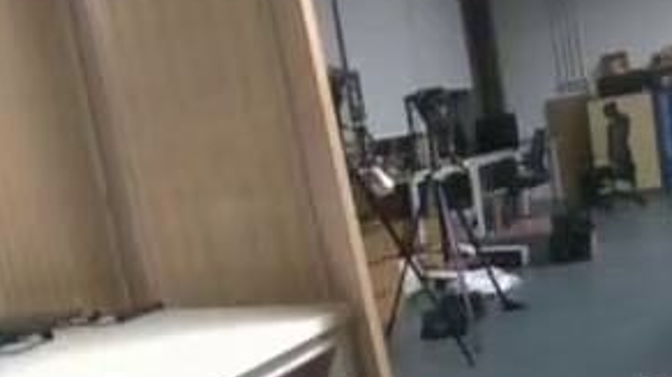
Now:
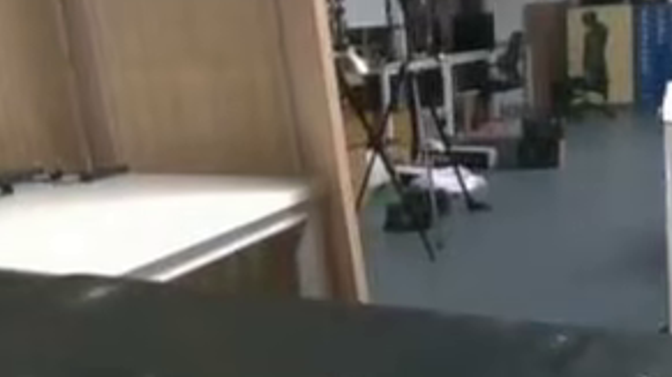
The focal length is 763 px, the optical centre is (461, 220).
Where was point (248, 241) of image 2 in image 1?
[277, 374]
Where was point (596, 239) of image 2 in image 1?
[636, 331]
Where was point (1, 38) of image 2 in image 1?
[42, 186]
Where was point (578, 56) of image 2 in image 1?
[602, 146]
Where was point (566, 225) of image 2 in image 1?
[605, 319]
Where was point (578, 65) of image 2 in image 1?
[603, 155]
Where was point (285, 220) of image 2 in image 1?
[313, 349]
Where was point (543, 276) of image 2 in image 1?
[585, 374]
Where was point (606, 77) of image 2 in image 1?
[632, 164]
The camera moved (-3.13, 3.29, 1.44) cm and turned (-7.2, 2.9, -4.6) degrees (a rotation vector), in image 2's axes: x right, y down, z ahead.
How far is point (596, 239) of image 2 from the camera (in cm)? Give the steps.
In image 1: (636, 331)
Lens distortion: small
With the camera's turn undone = (636, 331) rotated by (7.2, -2.9, 4.6) degrees = (589, 246)
Disparity in x = 589 - 596 = -7 px, too small to triangulate
Estimated depth ~ 365.0 cm
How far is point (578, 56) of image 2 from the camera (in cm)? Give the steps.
In image 1: (602, 146)
Lens distortion: small
With the camera's turn undone = (602, 146) rotated by (7.2, -2.9, 4.6) degrees = (574, 59)
Disparity in x = 574 - 578 = -4 px, too small to triangulate
Estimated depth ~ 744.0 cm
